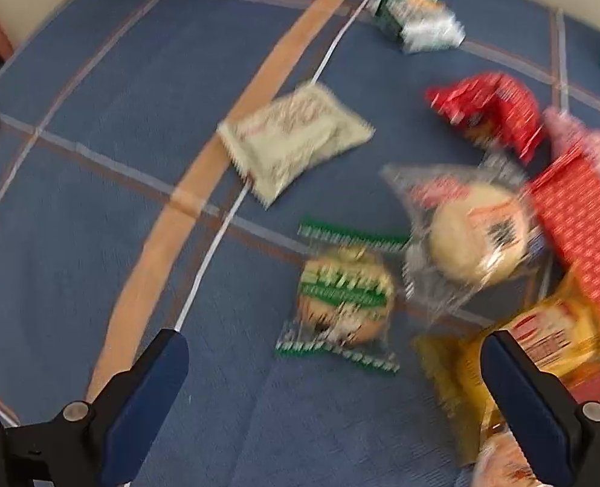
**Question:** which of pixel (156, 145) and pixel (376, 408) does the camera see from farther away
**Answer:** pixel (156, 145)

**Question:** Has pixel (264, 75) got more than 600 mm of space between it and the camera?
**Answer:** no

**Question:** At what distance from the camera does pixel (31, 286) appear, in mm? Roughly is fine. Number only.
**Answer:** 257

